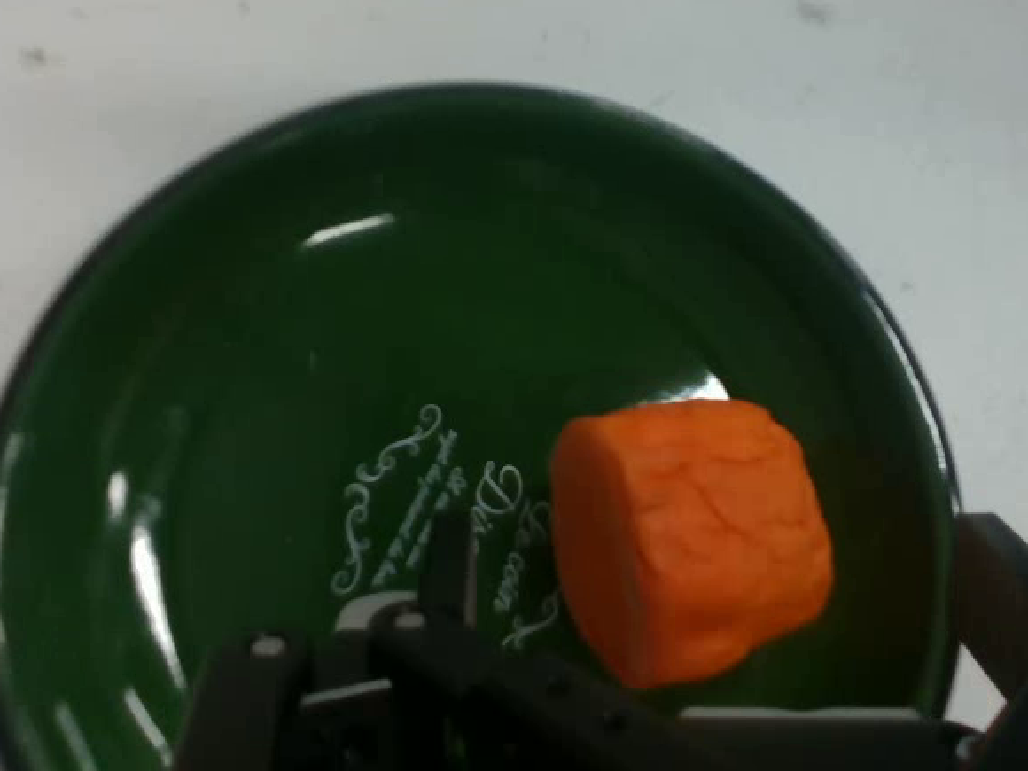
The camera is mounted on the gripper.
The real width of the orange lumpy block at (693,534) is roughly 0.06 meters.
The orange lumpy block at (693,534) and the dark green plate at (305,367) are 0.12 meters apart.
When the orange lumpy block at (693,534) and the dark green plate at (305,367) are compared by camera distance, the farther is the dark green plate.
